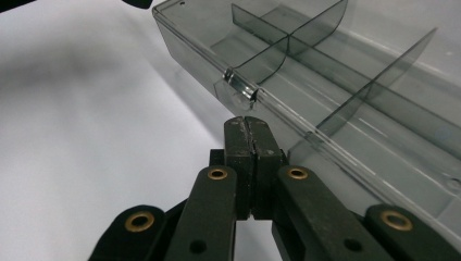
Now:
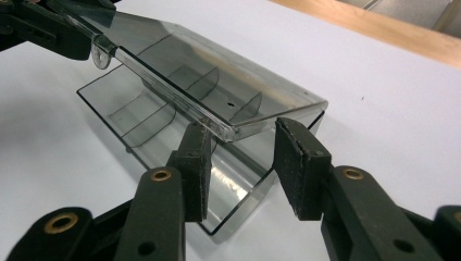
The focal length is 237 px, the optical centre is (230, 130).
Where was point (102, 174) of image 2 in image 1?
[180, 137]
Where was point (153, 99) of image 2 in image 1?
[246, 41]
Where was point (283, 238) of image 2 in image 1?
out of view
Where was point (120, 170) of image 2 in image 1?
[205, 133]
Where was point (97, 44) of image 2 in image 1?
moved
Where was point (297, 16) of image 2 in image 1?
out of view
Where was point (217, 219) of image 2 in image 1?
hidden
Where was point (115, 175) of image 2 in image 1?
[199, 140]
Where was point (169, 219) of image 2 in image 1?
on the gripper
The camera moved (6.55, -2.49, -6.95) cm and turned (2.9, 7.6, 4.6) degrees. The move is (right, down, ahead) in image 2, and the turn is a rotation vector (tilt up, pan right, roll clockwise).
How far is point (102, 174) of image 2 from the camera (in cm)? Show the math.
Same point in image 1: (180, 137)
Lens distortion: small
Corrected for the turn = (180, 137) rotated by (-2.9, -7.6, -4.6) degrees = (147, 155)
Disparity in x = 147 − 102 = 45 px
Pixels from centre = 147 − 230 = -83 px
Depth = (focal length × move right − pixels from centre × move ahead) ÷ disparity = (237 × 6.55 − (-83) × (-6.95)) ÷ 45 = (1552.35 − 576.85) ÷ 45 = 975.5 ÷ 45 = 21.7 cm
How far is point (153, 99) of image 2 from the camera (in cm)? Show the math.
Same point in image 1: (246, 41)
Lens distortion: small
Corrected for the turn = (246, 41) rotated by (-2.9, -7.6, -4.6) degrees = (208, 55)
Disparity in x = 208 − 153 = 55 px
Pixels from centre = 208 − 230 = -22 px
Depth = (focal length × move right − pixels from centre × move ahead) ÷ disparity = (237 × 6.55 − (-22) × (-6.95)) ÷ 55 = (1552.35 − 152.9) ÷ 55 = 1399.45 ÷ 55 = 25.4 cm
